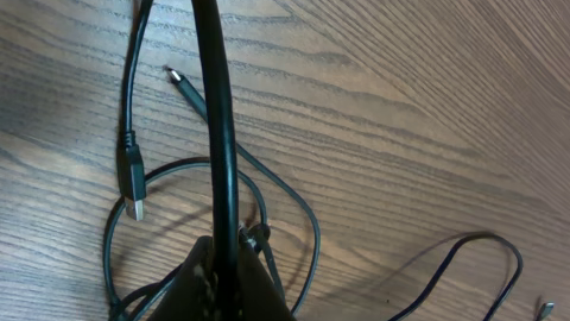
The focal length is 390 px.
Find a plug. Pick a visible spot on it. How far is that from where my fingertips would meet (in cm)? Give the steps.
Where the fingertips would meet: pixel (225, 257), depth ≈ 9.5 cm
Plug: pixel (131, 177), depth ≈ 19.8 cm
Ahead = object depth - fingertip depth = 19.8 - 9.5 = 10.3 cm
Right of the fingertips ≈ -4.9 cm
Down from the fingertips ≈ -0.4 cm
Straight-line distance = √(ahead² + right² + down²) = √(10.3² + (-4.9)² + (-0.4)²) = 11.4 cm
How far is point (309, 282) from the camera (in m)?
0.299
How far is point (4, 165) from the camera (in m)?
0.185
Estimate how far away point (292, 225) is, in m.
0.277
